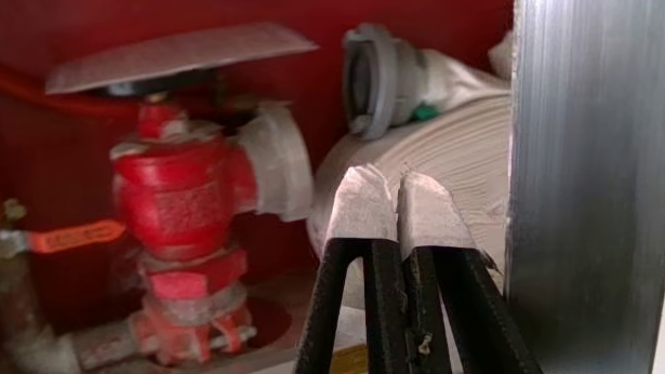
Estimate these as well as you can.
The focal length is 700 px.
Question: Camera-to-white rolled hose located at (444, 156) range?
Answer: 67.2 centimetres.

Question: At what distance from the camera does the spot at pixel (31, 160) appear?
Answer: 64.4 centimetres.

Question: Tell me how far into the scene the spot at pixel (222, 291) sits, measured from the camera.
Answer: 64.3 centimetres.

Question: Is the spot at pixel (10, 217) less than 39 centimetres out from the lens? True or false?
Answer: False.

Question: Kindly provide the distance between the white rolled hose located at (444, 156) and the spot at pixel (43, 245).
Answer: 36.6 centimetres.

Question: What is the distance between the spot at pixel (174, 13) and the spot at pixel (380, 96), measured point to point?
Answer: 20.4 centimetres.

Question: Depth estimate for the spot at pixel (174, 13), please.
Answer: 65.2 centimetres.

